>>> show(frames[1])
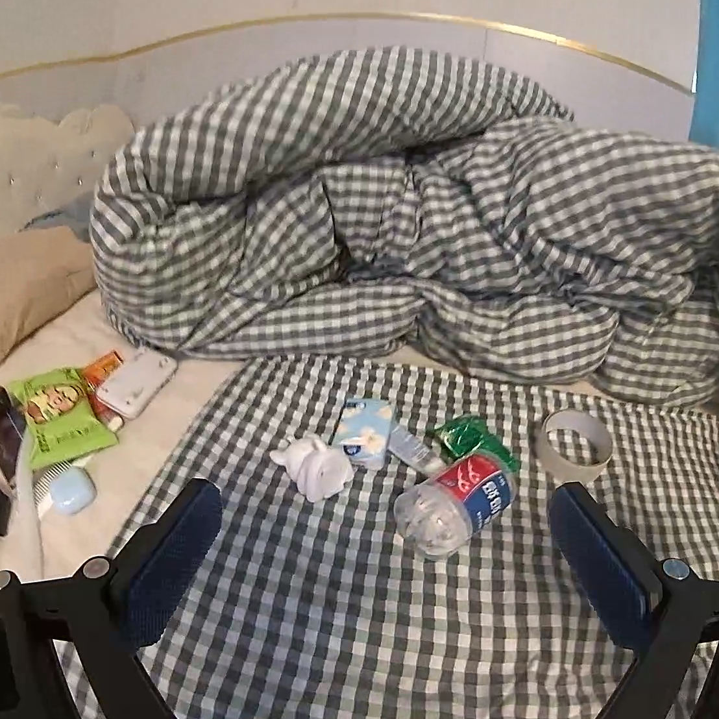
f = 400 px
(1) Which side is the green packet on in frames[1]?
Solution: right
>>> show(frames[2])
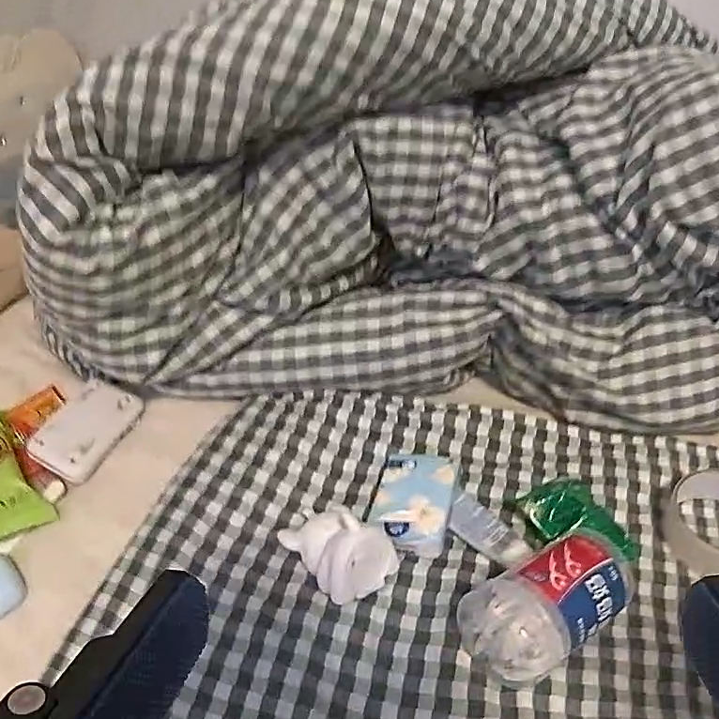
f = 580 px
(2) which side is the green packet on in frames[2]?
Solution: right
